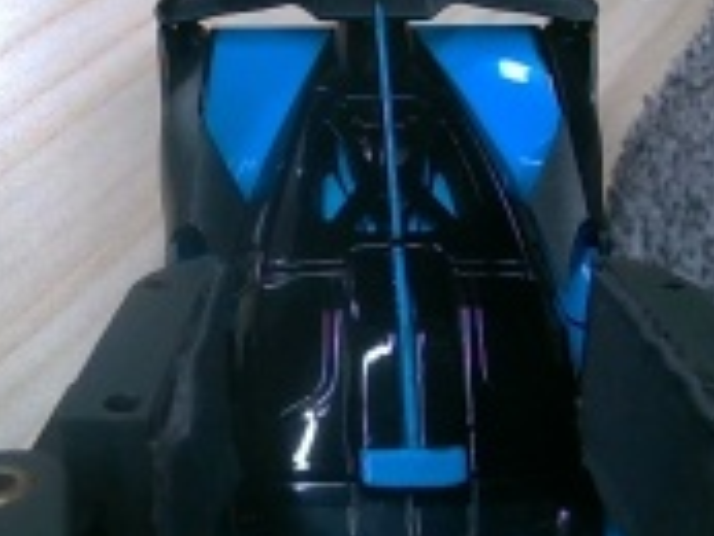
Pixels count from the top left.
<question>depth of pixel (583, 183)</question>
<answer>Approx. 11.5 centimeters.</answer>
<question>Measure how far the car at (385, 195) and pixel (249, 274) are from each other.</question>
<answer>Approx. 1.8 centimeters.</answer>
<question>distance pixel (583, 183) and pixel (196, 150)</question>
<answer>Approx. 5.0 centimeters.</answer>
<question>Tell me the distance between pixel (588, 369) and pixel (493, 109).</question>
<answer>Approx. 4.3 centimeters.</answer>
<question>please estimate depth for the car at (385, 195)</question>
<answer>Approx. 10.3 centimeters.</answer>
